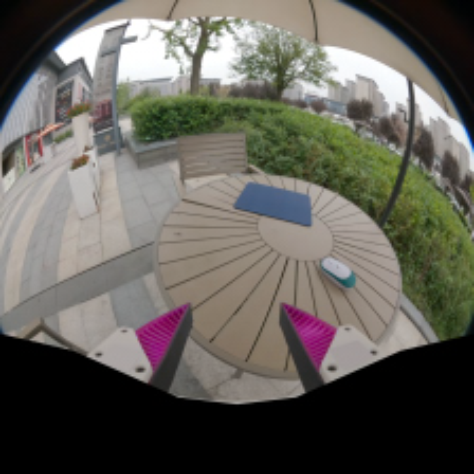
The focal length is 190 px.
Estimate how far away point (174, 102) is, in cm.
251.3
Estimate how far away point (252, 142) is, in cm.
242.1
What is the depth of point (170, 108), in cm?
253.4
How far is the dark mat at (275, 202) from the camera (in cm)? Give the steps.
Physical size ~ 24.9 cm
Edges: (242, 194), (309, 211)
Apparent size = sqrt((309 - 242)**2 + (211 - 194)**2) = 69 px
Depth = focal length * physical size / apparent size = 190 * 24.9 / 69 = 68.6 cm
